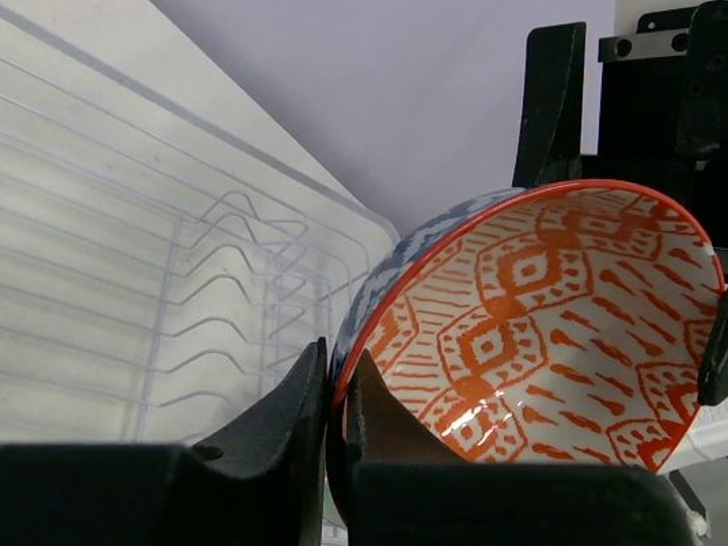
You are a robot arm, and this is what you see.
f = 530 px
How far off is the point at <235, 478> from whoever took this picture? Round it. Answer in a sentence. It's roughly 4 cm from the lens.
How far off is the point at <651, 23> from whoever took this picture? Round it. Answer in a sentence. It's roughly 20 cm from the lens.
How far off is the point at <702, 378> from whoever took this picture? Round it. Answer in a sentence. It's roughly 14 cm from the lens.
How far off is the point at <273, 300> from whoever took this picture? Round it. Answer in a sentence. It's roughly 54 cm from the lens.
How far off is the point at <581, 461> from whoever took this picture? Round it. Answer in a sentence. It's roughly 17 cm from the lens.
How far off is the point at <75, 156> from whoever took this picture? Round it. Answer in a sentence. It's roughly 47 cm from the lens.
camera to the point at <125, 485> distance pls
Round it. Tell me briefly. Looks like 3 cm.
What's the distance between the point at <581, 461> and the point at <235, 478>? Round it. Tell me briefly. ~16 cm
